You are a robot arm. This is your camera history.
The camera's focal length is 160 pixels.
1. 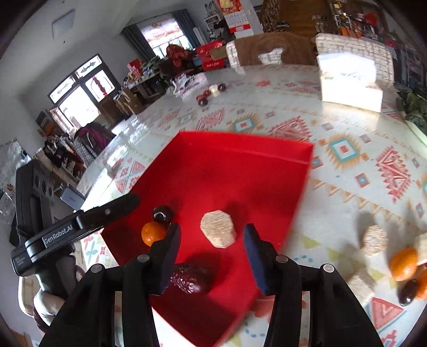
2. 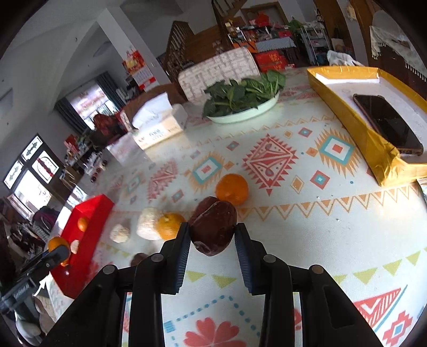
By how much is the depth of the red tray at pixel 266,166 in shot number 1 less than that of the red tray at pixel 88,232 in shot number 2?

0.032 m

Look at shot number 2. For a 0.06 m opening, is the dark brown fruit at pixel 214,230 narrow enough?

yes

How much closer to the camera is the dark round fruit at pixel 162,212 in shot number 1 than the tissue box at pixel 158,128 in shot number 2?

0.176 m

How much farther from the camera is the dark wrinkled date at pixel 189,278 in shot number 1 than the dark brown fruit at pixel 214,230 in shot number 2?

0.021 m

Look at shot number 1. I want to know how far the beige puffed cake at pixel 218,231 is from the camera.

about 0.155 m

